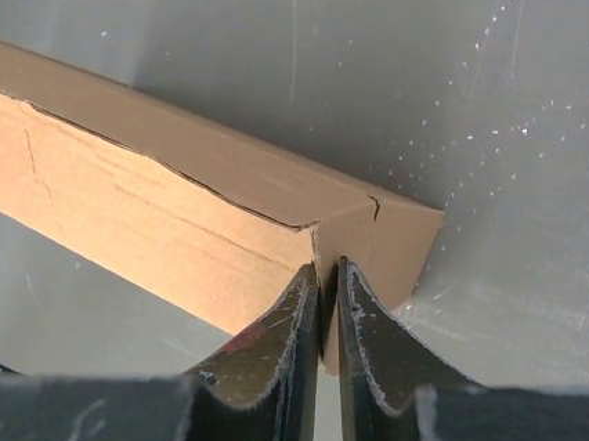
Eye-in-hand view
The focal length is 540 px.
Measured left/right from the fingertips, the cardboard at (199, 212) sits 4.3 centimetres to the left.
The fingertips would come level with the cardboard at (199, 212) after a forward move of 3.2 centimetres.
